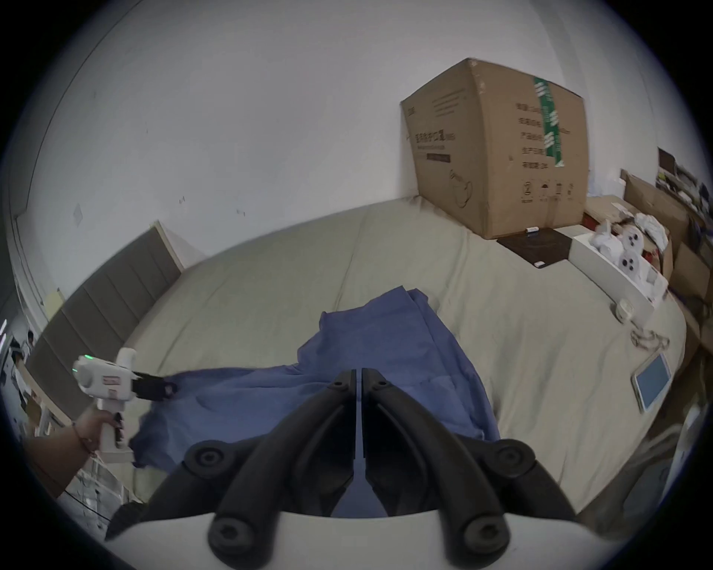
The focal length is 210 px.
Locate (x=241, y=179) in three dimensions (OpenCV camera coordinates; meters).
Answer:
(-0.579, -0.532, 0.876)

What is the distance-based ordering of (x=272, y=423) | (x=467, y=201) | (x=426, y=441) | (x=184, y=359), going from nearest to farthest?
(x=426, y=441), (x=272, y=423), (x=184, y=359), (x=467, y=201)

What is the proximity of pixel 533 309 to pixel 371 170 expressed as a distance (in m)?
0.915

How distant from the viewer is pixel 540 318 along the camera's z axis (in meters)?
0.267

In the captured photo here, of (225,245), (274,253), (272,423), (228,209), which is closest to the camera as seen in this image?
(272,423)

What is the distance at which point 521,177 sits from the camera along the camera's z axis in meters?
0.403

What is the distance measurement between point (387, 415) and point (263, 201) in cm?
111.9

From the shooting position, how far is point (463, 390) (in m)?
0.218

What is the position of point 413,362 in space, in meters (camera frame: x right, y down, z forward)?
(0.079, 0.106, 0.273)

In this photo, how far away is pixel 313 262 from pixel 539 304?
22.29 inches

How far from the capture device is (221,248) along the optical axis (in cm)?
106.4

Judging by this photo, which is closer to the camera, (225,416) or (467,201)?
(225,416)

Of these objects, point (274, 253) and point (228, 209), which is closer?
point (274, 253)

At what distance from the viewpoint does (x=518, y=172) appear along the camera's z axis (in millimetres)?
396

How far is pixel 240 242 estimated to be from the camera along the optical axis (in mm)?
1063

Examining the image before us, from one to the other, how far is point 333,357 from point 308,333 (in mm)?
86

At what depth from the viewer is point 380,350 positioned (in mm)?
303

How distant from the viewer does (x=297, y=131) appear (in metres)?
0.788

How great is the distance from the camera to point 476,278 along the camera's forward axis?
0.388m

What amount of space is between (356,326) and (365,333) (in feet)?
0.082

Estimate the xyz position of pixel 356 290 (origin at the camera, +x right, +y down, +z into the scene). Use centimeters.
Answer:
(0.0, 1.1, 45.0)

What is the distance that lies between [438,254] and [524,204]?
321mm

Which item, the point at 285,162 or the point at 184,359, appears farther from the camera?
the point at 285,162
